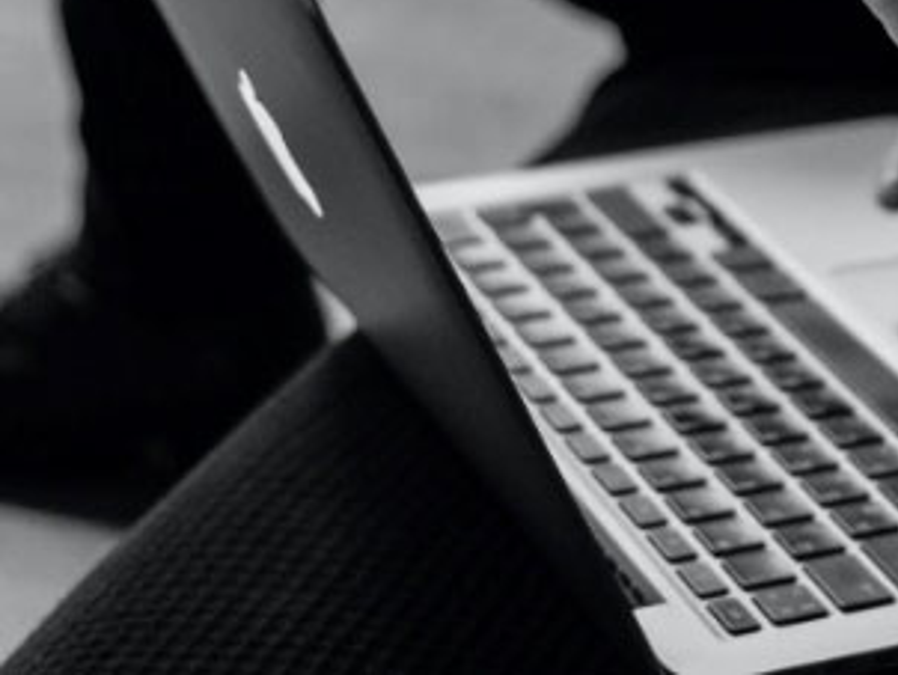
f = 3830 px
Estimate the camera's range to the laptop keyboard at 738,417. roughly 1.073 m
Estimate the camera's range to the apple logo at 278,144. roughly 1.049 m
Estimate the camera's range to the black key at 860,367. roughly 1.109 m
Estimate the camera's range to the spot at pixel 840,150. roughly 1.254 m
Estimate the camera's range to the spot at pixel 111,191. roughly 1.561 m
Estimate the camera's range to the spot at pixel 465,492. roughly 1.044 m
